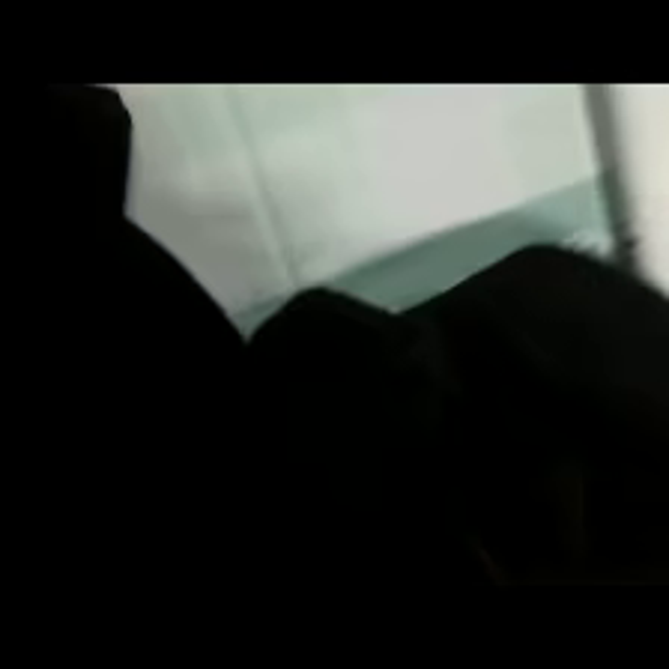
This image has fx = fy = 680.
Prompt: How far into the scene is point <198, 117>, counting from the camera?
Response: 18.8 cm.

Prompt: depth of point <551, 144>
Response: 21.7 cm.

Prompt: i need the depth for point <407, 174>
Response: 20.8 cm.

